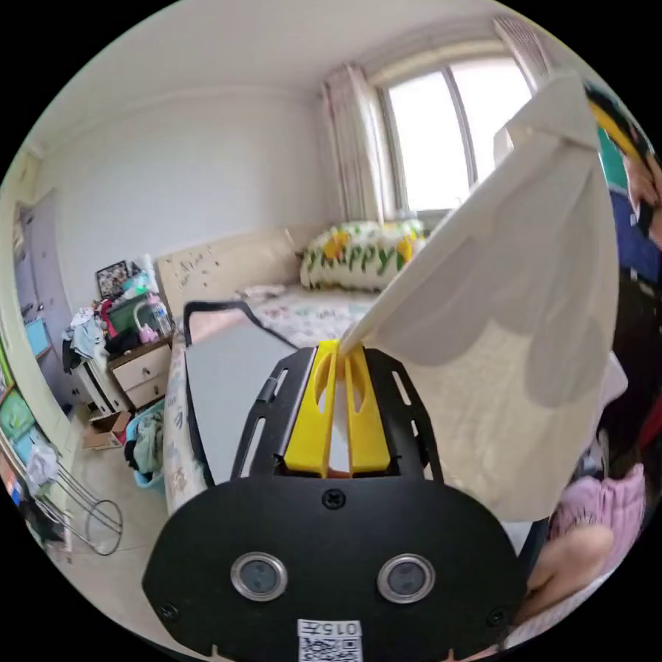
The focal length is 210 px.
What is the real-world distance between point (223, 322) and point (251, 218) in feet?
3.572

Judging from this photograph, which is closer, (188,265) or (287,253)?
(188,265)

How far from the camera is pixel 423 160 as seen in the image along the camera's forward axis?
1312 millimetres

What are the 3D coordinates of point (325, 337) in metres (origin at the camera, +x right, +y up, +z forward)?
(-0.021, -0.027, 0.847)

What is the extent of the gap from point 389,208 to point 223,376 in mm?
1809

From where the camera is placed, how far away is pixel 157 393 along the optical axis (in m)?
1.083

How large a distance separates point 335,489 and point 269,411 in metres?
0.041

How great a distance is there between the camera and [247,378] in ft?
2.132

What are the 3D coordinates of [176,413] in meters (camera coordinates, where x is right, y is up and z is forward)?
(-0.506, -0.264, 0.535)

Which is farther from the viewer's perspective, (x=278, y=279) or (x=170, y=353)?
(x=278, y=279)

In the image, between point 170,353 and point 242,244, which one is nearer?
point 170,353

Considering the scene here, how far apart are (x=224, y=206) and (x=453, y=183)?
6.312 ft

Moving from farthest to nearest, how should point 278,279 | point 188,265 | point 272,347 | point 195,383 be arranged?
point 278,279 > point 188,265 > point 272,347 > point 195,383

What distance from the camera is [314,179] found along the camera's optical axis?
1.907 m

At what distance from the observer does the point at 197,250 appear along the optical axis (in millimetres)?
1463

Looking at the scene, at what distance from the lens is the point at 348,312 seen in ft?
3.511

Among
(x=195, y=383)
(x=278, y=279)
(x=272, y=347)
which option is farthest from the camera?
(x=278, y=279)

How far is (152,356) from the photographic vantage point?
1.034 metres

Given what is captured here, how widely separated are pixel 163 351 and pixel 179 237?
965 millimetres

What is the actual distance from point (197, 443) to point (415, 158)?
2.286 m

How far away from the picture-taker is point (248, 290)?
1442mm

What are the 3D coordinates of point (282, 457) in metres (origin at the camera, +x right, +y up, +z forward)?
(-0.017, -0.043, 0.062)

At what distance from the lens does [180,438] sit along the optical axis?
1.440 feet
